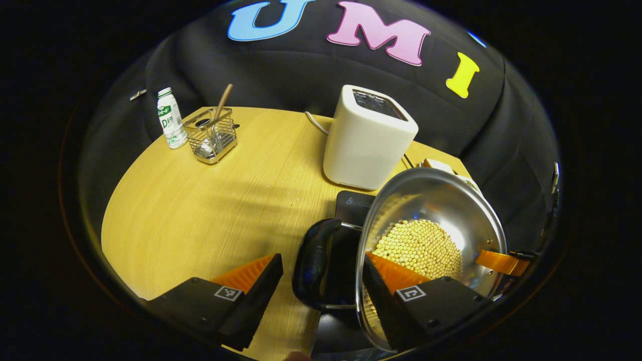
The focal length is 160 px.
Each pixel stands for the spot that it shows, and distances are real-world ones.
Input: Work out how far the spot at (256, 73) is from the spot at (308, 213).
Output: Estimated: 62.1 centimeters.
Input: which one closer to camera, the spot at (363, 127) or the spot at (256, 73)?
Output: The spot at (363, 127).
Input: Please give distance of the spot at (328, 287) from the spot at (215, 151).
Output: approx 34.1 centimeters
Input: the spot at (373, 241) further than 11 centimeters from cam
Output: Yep.
